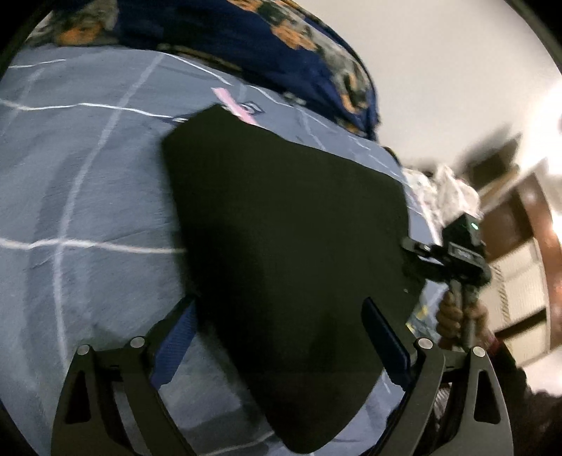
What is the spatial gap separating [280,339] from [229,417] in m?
0.06

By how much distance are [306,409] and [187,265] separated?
11.4 cm

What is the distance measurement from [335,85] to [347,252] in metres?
0.32

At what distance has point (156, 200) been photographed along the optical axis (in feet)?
0.39

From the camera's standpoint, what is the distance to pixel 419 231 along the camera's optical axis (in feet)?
1.63

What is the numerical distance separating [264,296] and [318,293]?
42 millimetres

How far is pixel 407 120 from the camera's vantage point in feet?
2.15

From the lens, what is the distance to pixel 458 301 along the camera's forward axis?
0.774 feet

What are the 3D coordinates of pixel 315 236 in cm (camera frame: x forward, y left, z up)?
(16.2, -2.5, 0.0)

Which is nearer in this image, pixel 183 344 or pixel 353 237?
pixel 183 344

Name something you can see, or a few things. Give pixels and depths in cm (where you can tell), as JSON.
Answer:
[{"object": "dark blue blanket", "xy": [267, 42]}, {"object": "black pants", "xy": [281, 225], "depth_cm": 14.3}, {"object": "grey-blue bedsheet", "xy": [88, 196]}]

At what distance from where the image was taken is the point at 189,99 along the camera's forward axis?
0.17 metres

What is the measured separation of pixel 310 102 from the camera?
13.39 inches

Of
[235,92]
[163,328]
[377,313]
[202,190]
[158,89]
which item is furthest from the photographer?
[235,92]

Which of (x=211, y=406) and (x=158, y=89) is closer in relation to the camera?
(x=211, y=406)

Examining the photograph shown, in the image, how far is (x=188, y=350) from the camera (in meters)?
0.10

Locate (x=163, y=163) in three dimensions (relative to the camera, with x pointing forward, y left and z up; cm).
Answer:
(13.1, 8.5, 5.2)

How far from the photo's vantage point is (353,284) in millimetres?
170
